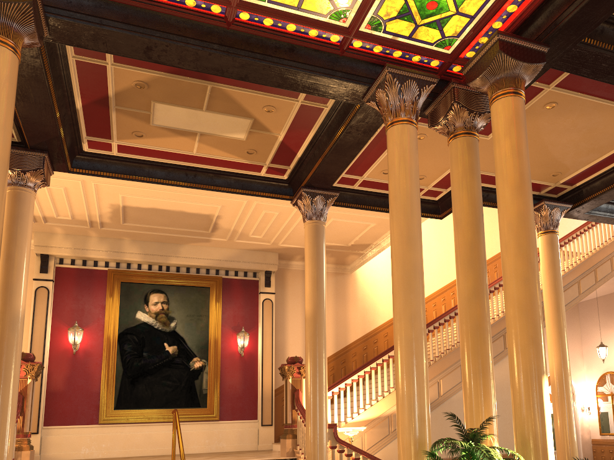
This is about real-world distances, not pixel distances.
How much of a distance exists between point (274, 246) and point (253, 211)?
2167 mm

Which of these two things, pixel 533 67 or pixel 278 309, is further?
pixel 278 309

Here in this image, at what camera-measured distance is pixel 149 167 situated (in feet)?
29.5

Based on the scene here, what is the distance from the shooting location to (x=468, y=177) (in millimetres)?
6297

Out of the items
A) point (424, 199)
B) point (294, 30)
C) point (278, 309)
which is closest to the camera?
point (294, 30)

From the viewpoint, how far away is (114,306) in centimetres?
1240

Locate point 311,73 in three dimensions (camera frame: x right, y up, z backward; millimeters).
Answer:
(36, 1697, -6412)

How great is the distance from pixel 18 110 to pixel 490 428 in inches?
262

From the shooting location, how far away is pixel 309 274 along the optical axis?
28.9 ft

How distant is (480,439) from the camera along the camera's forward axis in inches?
178

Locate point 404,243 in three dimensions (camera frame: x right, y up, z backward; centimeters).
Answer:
(104, -14, -577)

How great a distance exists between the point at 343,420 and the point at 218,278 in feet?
17.4

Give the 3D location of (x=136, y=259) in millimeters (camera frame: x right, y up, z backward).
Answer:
(-3813, -704, -12605)

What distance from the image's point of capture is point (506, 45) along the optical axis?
18.8 ft

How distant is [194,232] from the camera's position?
12265 mm

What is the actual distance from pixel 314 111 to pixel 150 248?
6.57m

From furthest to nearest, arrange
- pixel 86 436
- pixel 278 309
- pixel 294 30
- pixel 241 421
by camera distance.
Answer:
pixel 278 309, pixel 241 421, pixel 86 436, pixel 294 30

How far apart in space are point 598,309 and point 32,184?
15.4m

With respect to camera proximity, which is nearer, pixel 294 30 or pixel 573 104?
pixel 294 30

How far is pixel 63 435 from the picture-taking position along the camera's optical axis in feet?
36.8

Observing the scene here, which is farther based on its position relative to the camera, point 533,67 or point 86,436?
point 86,436

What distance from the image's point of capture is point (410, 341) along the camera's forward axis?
17.7 ft

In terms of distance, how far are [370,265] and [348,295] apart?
1.14 meters
